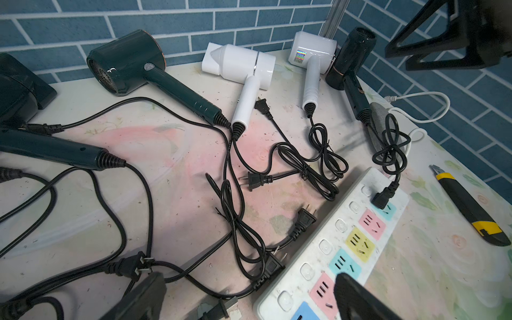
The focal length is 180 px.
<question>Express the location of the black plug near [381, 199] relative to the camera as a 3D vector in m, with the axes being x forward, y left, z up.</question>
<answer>(0.274, -0.201, -0.040)</answer>
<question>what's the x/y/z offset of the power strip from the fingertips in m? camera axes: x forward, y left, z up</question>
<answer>(0.145, -0.128, -0.041)</answer>
